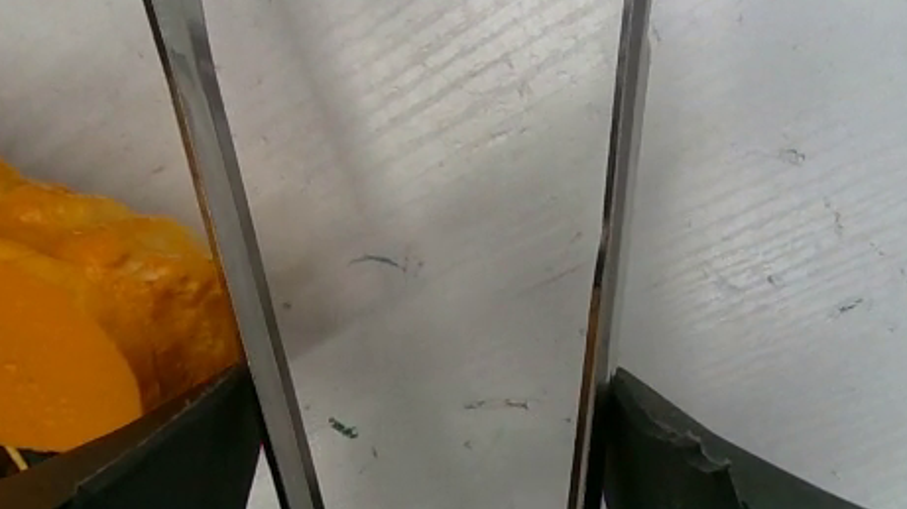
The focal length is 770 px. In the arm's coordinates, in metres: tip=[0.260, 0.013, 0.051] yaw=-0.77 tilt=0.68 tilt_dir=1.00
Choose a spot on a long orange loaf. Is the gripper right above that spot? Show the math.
Long orange loaf: pixel (16, 309)
Spot straight below the gripper: (460, 333)
Error right in the picture ~ -0.065 m
Error up in the picture ~ 0.019 m
Picture right, in the arm's axes = (cos(yaw), sin(yaw)) = (cos(-0.77), sin(-0.77)) = (0.718, -0.696)
Picture up, in the arm's axes = (-sin(yaw), cos(yaw)) = (0.696, 0.718)
Move = error right * picture right + error up * picture up = -0.065 * (0.718, -0.696) + 0.019 * (0.696, 0.718) = (-0.033, 0.059) m
New position = tip + move = (0.260, 0.013) + (-0.033, 0.059) = (0.227, 0.072) m
Distance to move = sqrt((-0.033)**2 + 0.059**2) = 0.068 m
Lined up (within 0.02 m)? 0.068 >= 0.02, so no
